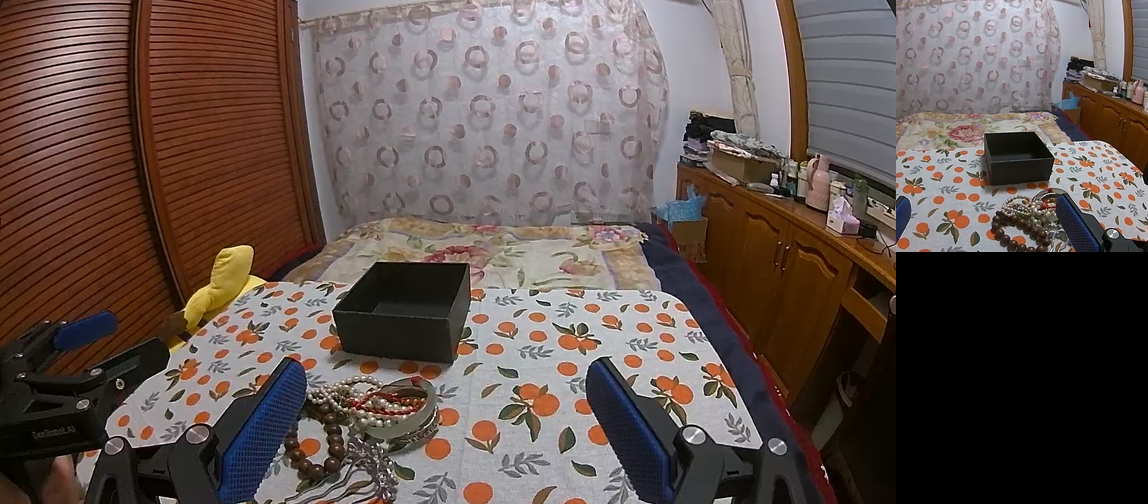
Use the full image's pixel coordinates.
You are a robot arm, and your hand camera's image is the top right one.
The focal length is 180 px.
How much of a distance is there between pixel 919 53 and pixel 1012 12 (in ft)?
4.007

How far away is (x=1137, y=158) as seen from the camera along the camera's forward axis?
1.316 meters

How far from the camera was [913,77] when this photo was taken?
1.813 m

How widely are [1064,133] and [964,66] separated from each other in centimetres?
141.0

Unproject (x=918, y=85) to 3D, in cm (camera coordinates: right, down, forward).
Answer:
(-120.5, -52.0, 186.6)

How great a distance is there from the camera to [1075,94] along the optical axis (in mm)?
2202

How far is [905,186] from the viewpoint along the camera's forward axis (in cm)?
29.3

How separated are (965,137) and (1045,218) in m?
0.979

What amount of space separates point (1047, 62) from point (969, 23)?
1.073 meters

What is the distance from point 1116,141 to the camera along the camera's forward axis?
62.08 inches

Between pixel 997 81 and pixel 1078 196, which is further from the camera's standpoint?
pixel 997 81

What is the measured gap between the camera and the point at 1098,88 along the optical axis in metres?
1.817

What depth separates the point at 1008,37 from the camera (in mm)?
2018

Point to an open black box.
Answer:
(1018,157)

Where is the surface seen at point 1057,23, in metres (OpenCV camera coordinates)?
(0.530, -1.357, 2.108)

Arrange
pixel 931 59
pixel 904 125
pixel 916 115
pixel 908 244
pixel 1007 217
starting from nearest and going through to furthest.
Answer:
1. pixel 908 244
2. pixel 1007 217
3. pixel 904 125
4. pixel 916 115
5. pixel 931 59

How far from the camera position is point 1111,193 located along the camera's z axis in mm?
344

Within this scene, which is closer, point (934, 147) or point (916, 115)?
point (934, 147)
